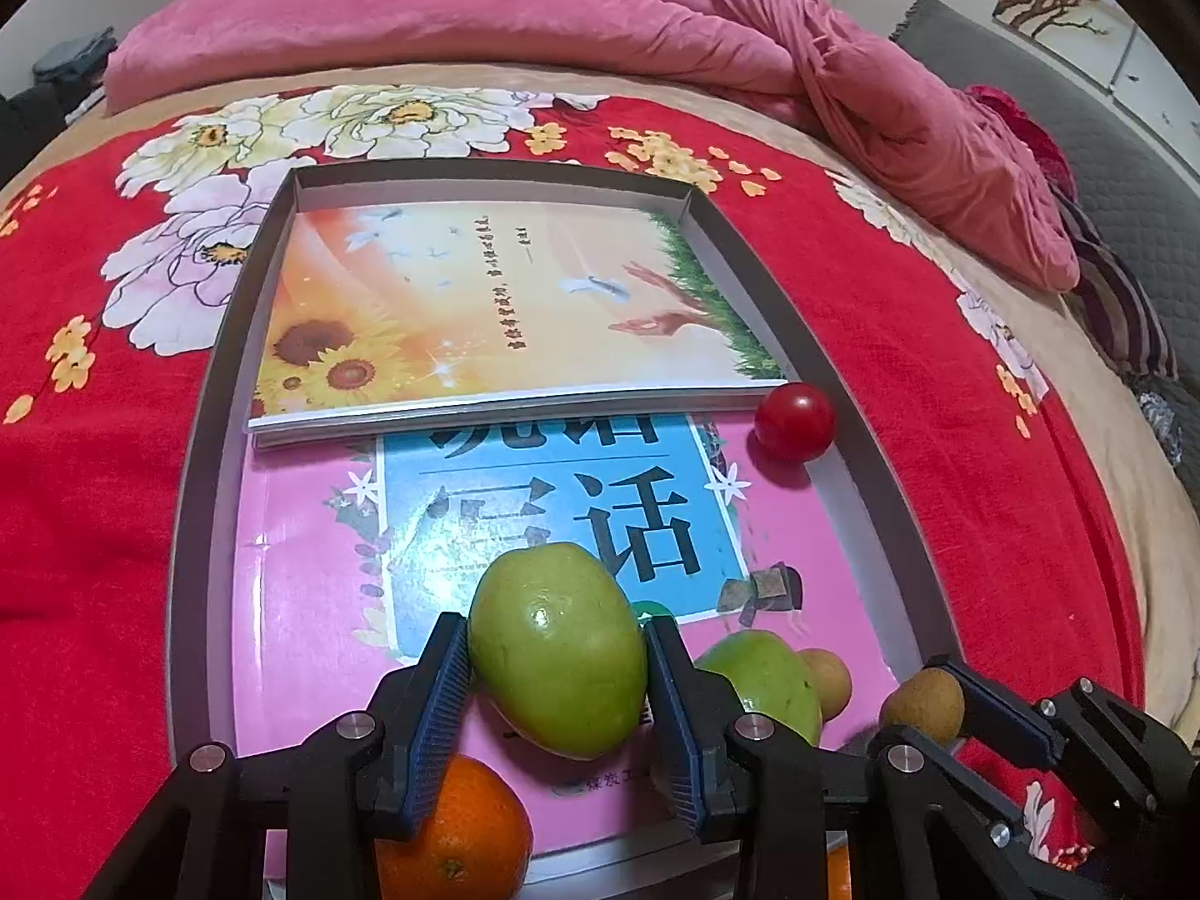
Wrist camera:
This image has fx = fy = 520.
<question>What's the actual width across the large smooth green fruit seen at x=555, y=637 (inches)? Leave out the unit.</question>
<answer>1.5</answer>
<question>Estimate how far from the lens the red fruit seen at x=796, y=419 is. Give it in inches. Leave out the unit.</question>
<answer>6.9</answer>
